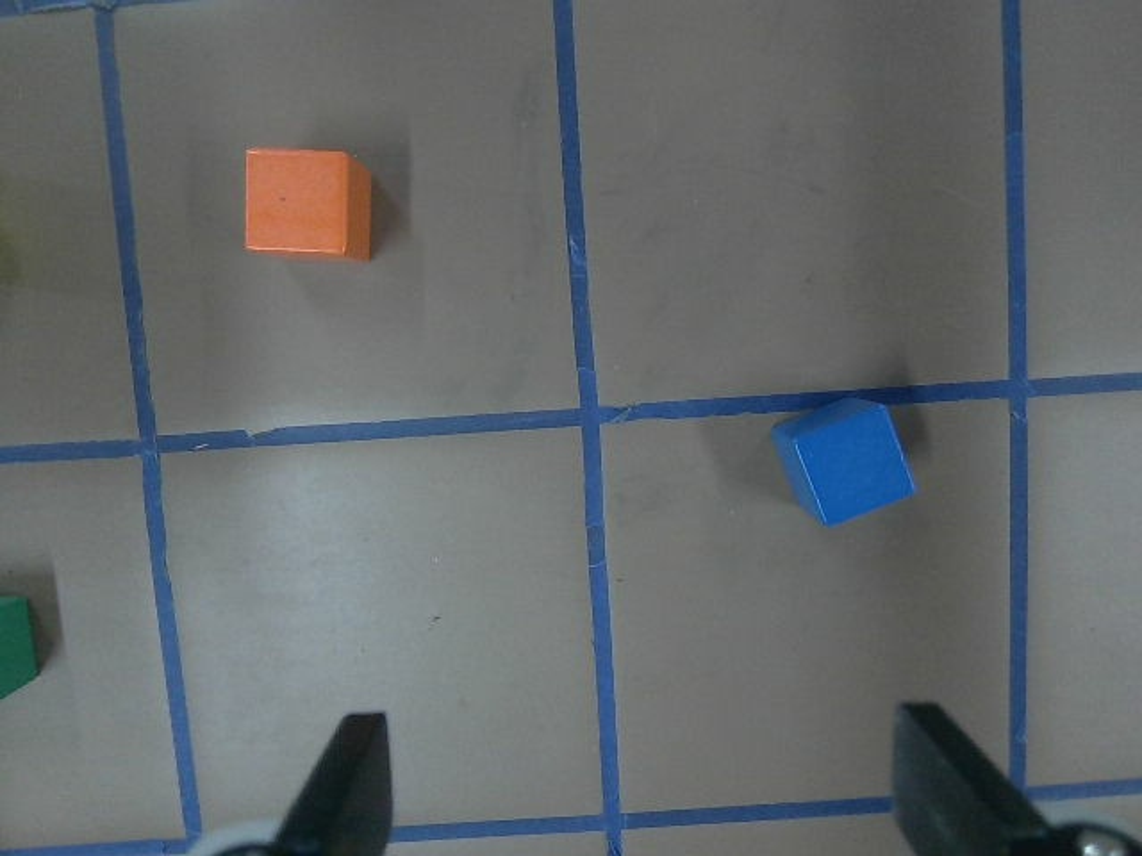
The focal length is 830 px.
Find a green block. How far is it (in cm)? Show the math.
Pixel: (18, 651)
Endpoints: (18, 598), (18, 687)
Size in the image = 687 - 598 = 89 px
Actual size: about 4.9 cm
Depth = focal length * actual size / size in the image = 830 * 4.9 / 89 = 45.7 cm
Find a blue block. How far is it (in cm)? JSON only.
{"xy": [843, 455], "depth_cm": 40.9}
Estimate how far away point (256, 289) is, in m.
0.451
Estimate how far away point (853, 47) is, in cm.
43.8
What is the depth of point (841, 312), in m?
0.453
